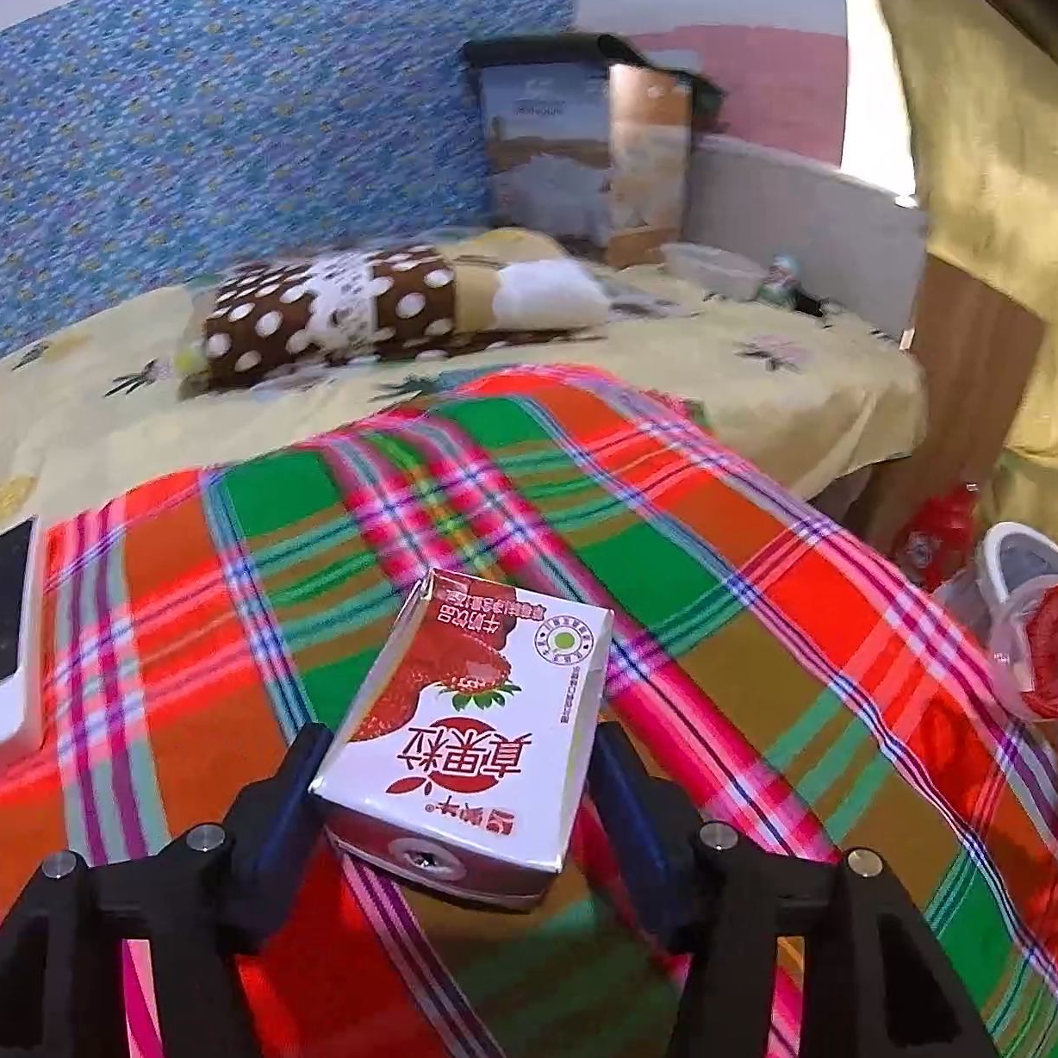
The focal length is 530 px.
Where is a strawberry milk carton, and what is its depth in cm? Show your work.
Location: (453, 770)
Edges: (352, 708), (587, 766)
Size in pixels = √((587 − 352)² + (766 − 708)²) = 242 px
True size ≈ 4.9 cm
Distance from the camera = focal length × true size / size in pixels = 530 × 4.9 / 242 = 10.7 cm
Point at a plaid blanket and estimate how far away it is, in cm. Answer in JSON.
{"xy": [817, 704], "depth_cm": 14.2}
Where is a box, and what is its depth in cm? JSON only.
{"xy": [611, 186], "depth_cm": 79.9}
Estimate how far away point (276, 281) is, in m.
0.501
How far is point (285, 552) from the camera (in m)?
0.180
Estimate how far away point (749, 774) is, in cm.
12.9
